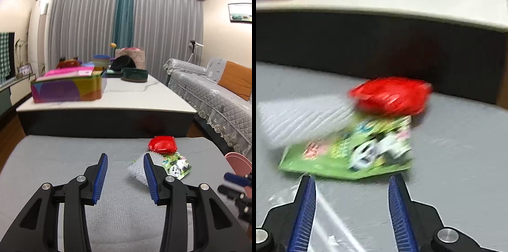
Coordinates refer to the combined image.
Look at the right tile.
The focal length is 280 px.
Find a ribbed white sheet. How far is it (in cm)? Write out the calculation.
Position in the image: (301, 120)
Edge pixels: (260, 127), (352, 115)
Size in the image = √((352 - 260)² + (127 - 115)²) = 93 px
Real size ≈ 9.0 cm
Depth = focal length · real size / size in the image = 280 · 9.0 / 93 = 27.1 cm
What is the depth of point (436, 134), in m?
0.28
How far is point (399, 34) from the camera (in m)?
0.31
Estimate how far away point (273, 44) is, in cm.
41.8
